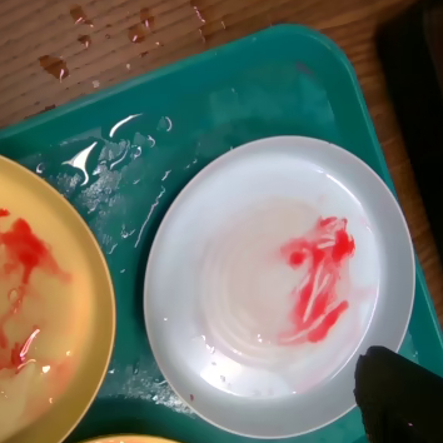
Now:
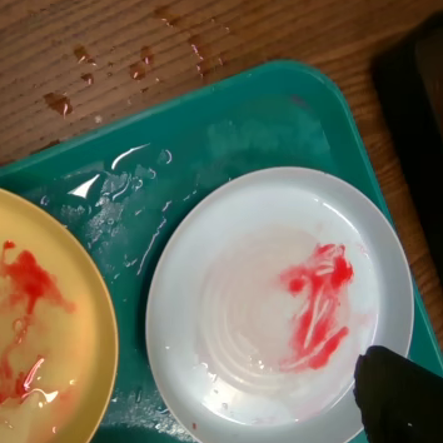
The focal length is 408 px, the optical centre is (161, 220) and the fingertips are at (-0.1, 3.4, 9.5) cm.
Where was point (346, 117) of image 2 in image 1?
[352, 85]
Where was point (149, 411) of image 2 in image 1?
[147, 382]
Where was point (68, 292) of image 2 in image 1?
[64, 262]
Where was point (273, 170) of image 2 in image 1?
[275, 140]
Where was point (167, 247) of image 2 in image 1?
[165, 217]
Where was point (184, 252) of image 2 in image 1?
[183, 223]
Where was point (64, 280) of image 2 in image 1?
[60, 250]
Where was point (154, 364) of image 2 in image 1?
[151, 336]
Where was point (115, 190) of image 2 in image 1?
[113, 158]
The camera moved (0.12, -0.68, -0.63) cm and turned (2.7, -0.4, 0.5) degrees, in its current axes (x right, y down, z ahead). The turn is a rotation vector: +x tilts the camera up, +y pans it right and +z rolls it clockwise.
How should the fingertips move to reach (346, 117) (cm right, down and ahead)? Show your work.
Same point in image 1: (352, 85)
Lens distortion: small
With the camera's turn undone = (352, 85) rotated by (-2.7, 0.4, -0.5) degrees = (352, 104)
Disparity in y = 104 - 117 = -13 px
Pixels from centre = 104 - 220 = -116 px
Depth = (focal length * move down - pixels from centre * move ahead) / disparity = (408 * (-0.68) - (-116) * (-0.63)) / (-13) = (-277.44 - 73.08) / (-13) = -350.52 / (-13) = 27.0 cm
Right of the camera = (x - centre x) * depth / focal length = (346 - 161) * 27.0 / 408 = 12.2 cm
Down from the camera = (y - centre y) * depth / focal length = (117 - 220) * 27.0 / 408 = -6.8 cm
From the fingertips = (right, down, depth) - fingertips = (12.2, -6.8, 27.0) - (-0.1, 3.4, 9.5) = (12.3, -10.2, 17.5) cm
Between the fingers? no
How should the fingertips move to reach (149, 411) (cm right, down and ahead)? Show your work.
Same point in image 1: (147, 382)
Lens distortion: small
With the camera's turn undone = (147, 382) rotated by (-2.7, 0.4, -0.5) degrees = (151, 405)
Disparity in y = 405 - 411 = -6 px, too small to triangulate
Depth ~ 25.3 cm
Right of the camera = (x - centre x) * depth / focal length = (149 - 161) * 25.3 / 408 = -0.7 cm
Down from the camera = (y - centre y) * depth / focal length = (411 - 220) * 25.3 / 408 = 11.8 cm
From the fingertips = (right, down, depth) - fingertips = (-0.7, 11.8, 25.3) - (-0.1, 3.4, 9.5) = (-0.6, 8.4, 15.8) cm
Between the fingers? no
